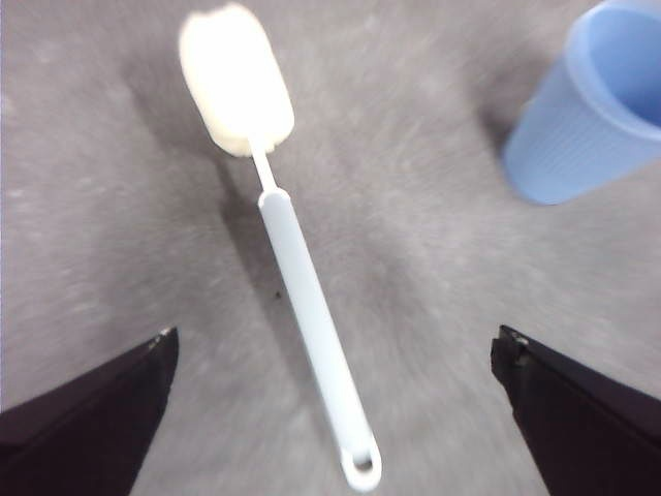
Q1. Suppose you drive the end effector forward by 2 inches. Would you still come up short of the handle located at x=358, y=450?
A1. Yes

Q2. Which way to the handle located at x=358, y=450 from the tool tip, left or right?
A2. Right

Q3. Given the wrist camera frame, should the end effector be moved up or down to point directly at the handle located at x=358, y=450?
A3. Down

